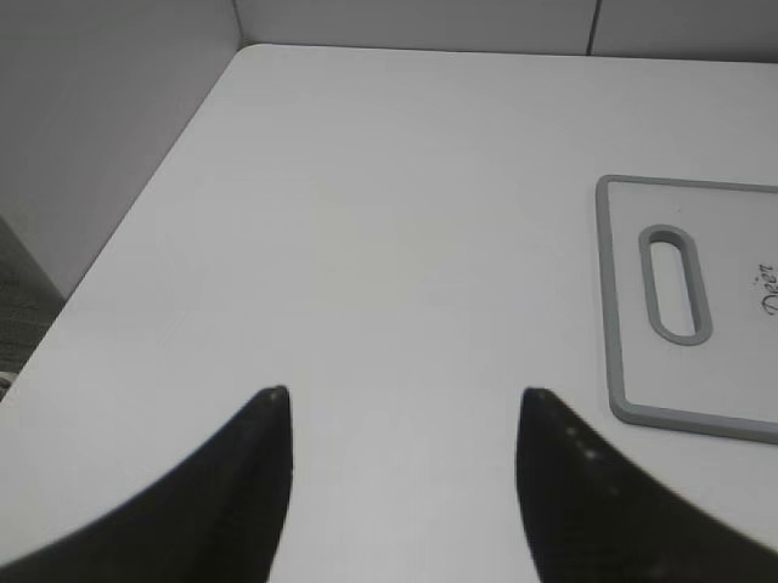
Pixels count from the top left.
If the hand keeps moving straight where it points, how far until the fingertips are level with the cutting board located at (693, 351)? 24.7 cm or so.
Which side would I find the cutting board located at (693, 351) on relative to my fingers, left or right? For the cutting board located at (693, 351), it's right.
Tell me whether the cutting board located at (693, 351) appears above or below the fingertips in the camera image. In the camera image, the cutting board located at (693, 351) is above the fingertips.
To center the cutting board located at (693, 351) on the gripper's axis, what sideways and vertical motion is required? Go 19.1 cm right and 11.2 cm down.
